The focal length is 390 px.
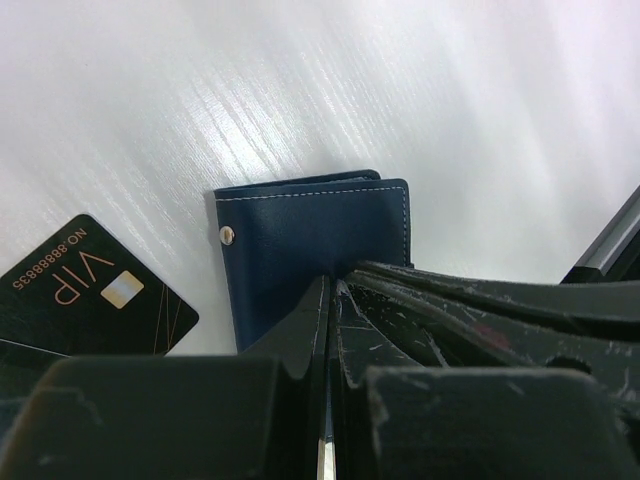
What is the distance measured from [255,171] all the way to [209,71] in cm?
3.8

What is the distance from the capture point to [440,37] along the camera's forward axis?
18.3 cm

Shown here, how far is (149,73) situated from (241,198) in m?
0.050

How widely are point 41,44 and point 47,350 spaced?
9.2 centimetres

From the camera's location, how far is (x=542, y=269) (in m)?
0.246

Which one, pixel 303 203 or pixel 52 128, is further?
pixel 303 203

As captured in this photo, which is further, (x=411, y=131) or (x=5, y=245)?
(x=411, y=131)

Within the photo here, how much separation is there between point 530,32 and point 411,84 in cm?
9.3

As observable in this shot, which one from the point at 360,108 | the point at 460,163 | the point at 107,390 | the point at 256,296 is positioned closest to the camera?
the point at 107,390

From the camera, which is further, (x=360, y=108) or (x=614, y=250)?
(x=614, y=250)

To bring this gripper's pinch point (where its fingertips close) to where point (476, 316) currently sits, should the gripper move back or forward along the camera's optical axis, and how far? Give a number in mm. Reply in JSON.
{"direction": "back", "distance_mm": 42}

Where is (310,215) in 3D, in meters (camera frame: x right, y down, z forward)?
(-0.006, -0.010, 0.149)

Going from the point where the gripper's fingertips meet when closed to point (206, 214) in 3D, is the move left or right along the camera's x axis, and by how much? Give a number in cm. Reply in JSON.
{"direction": "left", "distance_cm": 4.4}

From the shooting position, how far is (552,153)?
0.237 meters

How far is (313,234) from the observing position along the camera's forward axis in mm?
150

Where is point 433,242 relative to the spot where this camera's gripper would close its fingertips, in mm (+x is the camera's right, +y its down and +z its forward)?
(54, -18, 48)

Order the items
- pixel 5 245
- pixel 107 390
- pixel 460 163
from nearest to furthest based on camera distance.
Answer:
pixel 107 390, pixel 5 245, pixel 460 163

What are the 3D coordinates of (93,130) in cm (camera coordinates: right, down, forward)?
(-7.2, -3.4, 12.0)

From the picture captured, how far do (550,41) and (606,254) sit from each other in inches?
6.15

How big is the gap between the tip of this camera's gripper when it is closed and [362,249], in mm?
24

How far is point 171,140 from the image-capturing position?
0.132 m

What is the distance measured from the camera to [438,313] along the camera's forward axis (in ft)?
0.380

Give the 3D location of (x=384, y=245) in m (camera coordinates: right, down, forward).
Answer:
(0.025, 0.002, 0.164)

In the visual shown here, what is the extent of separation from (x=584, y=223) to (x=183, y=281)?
0.261 m

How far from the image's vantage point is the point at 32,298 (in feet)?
0.385

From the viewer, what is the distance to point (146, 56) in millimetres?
125

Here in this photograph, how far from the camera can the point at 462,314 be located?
4.36 inches
